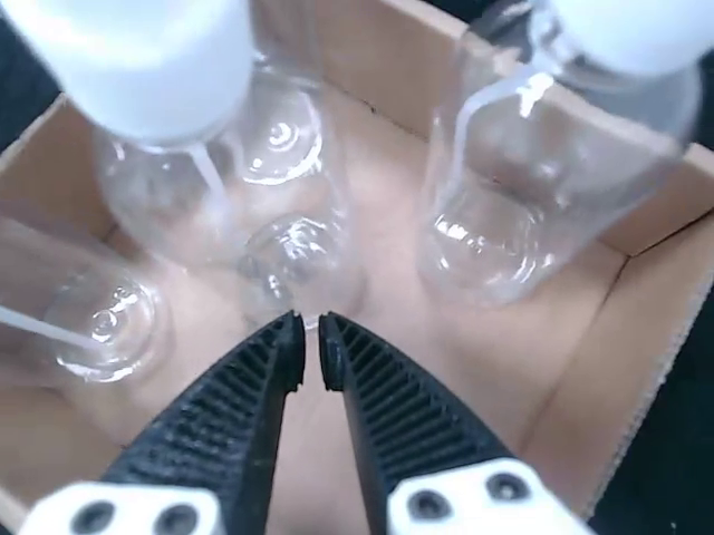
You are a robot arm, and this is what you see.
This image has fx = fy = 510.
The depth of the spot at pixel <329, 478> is 151 mm.
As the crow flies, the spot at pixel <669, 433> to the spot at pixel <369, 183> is 119 mm.
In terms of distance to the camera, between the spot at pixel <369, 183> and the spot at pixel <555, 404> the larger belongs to the spot at pixel <369, 183>.
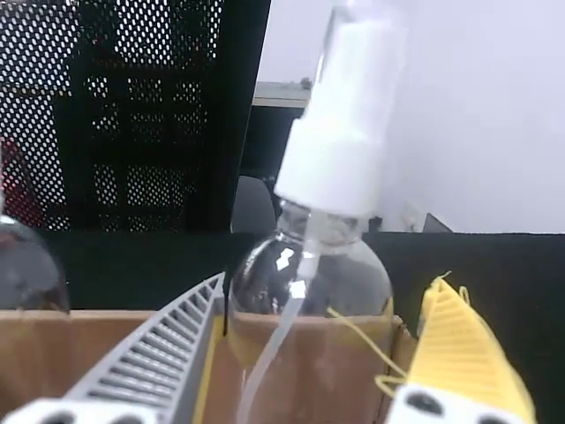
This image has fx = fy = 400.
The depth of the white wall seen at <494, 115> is 1023 mm.
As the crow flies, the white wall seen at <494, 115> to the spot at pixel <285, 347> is 1109 mm.
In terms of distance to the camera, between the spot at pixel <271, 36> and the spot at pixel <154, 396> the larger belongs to the spot at pixel <271, 36>.
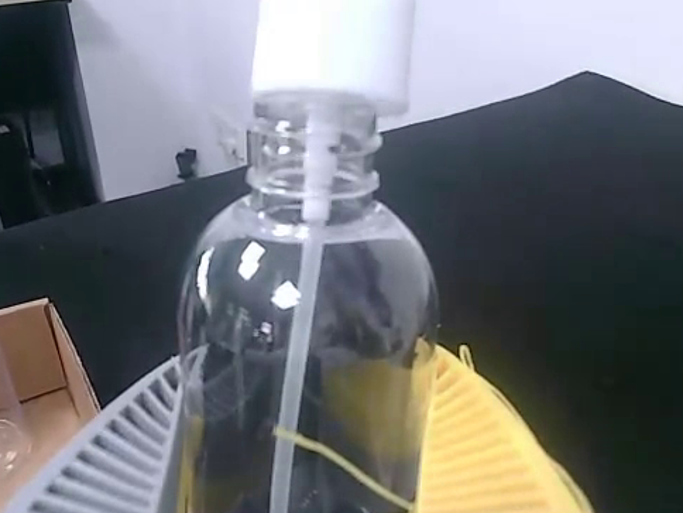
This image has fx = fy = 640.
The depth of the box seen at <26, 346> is 275 mm.
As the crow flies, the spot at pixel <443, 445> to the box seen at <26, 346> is 233 mm.
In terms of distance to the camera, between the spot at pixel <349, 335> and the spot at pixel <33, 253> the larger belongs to the spot at pixel <33, 253>.
